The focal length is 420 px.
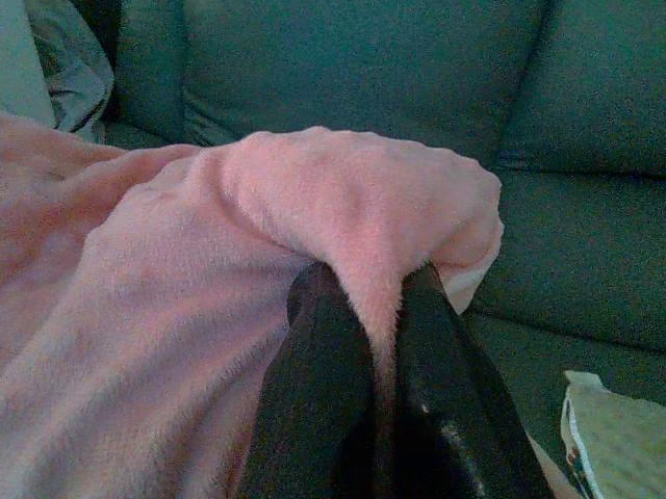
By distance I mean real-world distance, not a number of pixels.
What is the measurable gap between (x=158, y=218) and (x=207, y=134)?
1.897 ft

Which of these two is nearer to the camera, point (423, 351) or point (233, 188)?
point (423, 351)

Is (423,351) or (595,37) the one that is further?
(595,37)

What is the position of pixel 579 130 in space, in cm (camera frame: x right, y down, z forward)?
(33.1, -15.4, 55.6)

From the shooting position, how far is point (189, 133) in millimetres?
665

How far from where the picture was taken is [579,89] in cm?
53.5

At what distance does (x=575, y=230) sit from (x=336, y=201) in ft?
1.957

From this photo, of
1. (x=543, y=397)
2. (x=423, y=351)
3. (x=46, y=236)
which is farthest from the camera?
(x=543, y=397)

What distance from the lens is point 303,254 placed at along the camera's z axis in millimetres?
94

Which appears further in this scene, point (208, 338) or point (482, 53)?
point (482, 53)

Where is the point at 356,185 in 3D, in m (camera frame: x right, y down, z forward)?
(0.005, -0.013, 0.091)

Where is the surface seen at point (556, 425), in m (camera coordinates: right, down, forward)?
(0.253, 0.204, 0.468)

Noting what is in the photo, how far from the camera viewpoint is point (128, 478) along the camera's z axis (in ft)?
0.227

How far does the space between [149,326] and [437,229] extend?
0.217 feet

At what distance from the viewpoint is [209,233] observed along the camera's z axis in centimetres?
10.2

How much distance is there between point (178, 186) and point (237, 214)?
1.05 inches

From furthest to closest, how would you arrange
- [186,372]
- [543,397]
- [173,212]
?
[543,397]
[173,212]
[186,372]

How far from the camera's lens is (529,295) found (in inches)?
23.80

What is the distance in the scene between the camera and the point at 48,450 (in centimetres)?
7.3

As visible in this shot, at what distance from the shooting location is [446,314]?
0.068 m

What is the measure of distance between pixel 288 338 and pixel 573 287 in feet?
2.051

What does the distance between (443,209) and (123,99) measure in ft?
2.492

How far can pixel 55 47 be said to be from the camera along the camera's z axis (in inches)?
24.29
